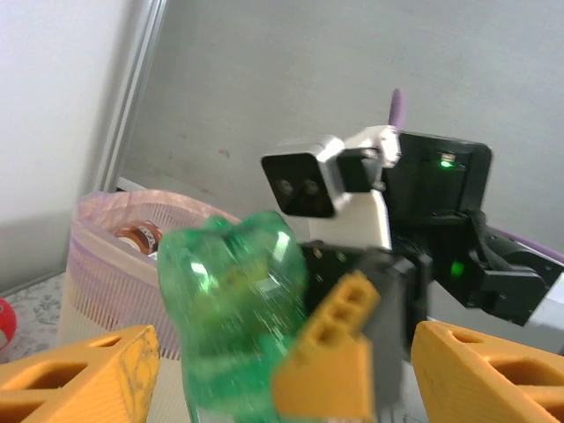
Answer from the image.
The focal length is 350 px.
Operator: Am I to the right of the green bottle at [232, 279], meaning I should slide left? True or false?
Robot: true
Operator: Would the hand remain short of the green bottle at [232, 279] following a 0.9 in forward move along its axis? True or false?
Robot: true
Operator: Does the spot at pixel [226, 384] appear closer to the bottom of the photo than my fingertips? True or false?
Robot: true
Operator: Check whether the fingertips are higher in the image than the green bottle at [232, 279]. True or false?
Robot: false
